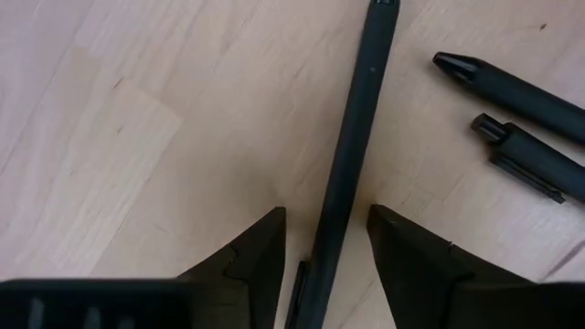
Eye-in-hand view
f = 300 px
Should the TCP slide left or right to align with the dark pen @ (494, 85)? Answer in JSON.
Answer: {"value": "right"}
